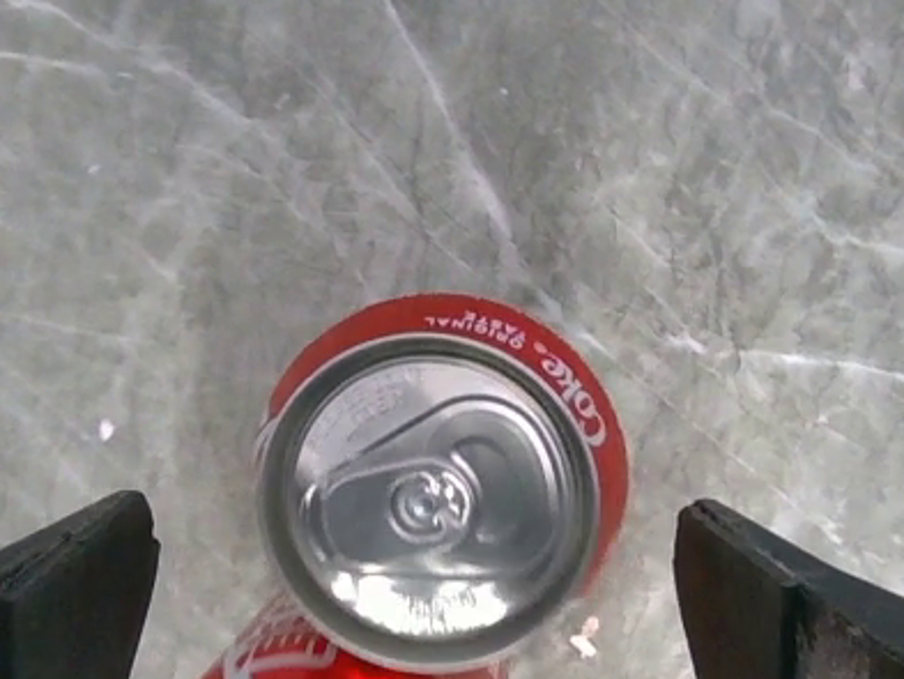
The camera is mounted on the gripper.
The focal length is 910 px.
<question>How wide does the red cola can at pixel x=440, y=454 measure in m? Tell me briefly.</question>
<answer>0.060 meters</answer>
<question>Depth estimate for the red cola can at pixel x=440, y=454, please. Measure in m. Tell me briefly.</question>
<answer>The depth is 0.141 meters.</answer>
